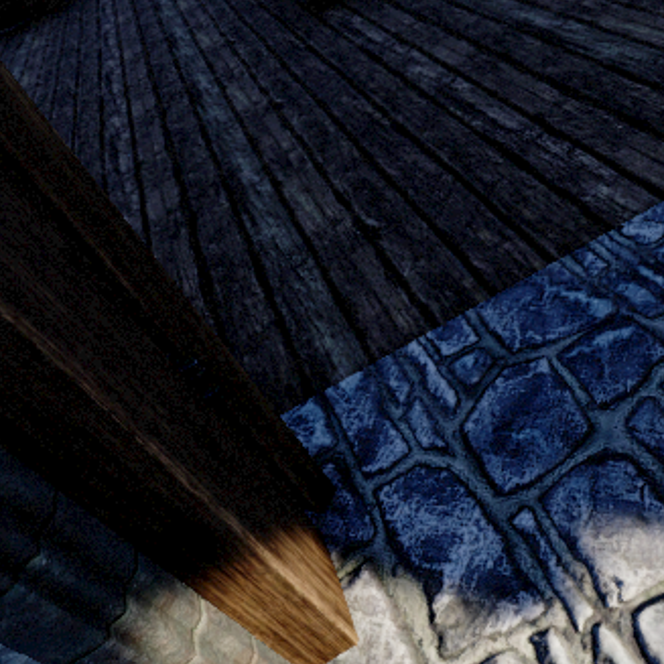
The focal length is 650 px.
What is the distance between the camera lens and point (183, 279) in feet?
10.9

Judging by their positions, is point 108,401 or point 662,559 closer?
point 108,401

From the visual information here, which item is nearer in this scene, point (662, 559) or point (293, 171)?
point (662, 559)

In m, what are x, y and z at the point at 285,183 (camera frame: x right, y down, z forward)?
(-0.22, -0.80, 3.63)

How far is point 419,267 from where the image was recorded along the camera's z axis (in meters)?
2.60

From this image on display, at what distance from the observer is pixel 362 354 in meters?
2.37

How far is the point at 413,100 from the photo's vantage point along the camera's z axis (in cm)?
375

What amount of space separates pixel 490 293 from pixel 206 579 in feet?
4.74

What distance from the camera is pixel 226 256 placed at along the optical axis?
331 cm

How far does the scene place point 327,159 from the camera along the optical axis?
143 inches

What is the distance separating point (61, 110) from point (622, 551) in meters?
6.57

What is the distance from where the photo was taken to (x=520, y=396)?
1.90m

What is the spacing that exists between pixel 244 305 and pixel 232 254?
46 cm

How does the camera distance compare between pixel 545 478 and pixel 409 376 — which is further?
pixel 409 376

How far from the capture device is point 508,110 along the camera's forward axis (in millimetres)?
3216

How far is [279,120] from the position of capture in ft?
14.2

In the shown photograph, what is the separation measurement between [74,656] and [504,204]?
2.23 m

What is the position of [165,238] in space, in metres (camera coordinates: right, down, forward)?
(-0.86, -0.50, 3.73)

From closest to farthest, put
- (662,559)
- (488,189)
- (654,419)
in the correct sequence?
(662,559)
(654,419)
(488,189)

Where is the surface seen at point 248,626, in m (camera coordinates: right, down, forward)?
(-0.17, 0.63, 1.43)

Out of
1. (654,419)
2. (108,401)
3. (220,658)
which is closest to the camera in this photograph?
(108,401)

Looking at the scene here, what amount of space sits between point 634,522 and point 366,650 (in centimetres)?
73

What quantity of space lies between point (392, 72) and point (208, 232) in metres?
1.67
